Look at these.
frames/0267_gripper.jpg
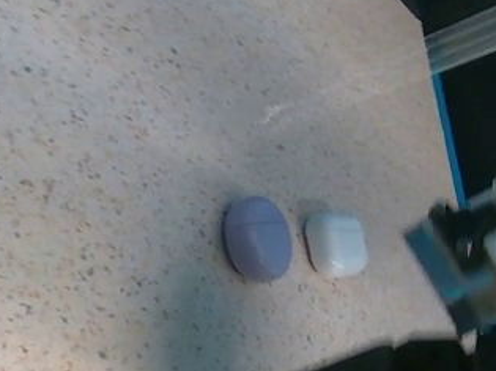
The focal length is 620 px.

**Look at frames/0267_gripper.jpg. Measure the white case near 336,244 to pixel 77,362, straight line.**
Approx. 216 mm.

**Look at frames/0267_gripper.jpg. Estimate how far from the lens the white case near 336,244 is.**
Approx. 407 mm.

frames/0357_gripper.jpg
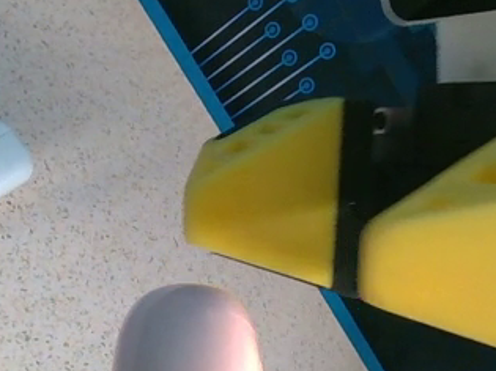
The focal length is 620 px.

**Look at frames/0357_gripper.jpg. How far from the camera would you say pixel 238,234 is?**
Approx. 164 mm.

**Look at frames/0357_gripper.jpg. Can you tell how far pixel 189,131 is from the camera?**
Approx. 624 mm.

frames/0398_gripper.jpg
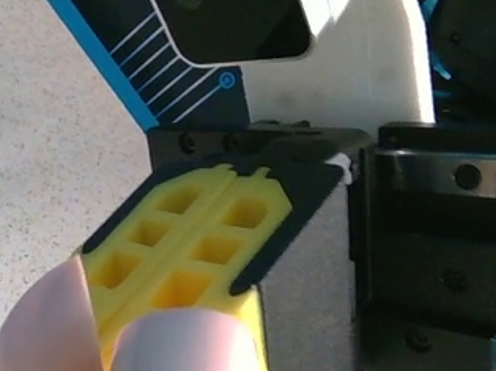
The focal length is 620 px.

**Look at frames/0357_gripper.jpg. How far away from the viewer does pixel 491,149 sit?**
Approx. 127 mm.

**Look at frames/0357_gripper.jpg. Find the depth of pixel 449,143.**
Approx. 181 mm.

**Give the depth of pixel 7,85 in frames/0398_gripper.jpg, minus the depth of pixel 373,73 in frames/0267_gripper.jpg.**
-115 mm.

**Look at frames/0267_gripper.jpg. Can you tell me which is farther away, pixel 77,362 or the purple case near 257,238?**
The purple case near 257,238.

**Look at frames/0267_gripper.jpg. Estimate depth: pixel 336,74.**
Approx. 544 mm.

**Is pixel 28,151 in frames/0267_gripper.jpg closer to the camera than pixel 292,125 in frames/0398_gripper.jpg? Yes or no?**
No.

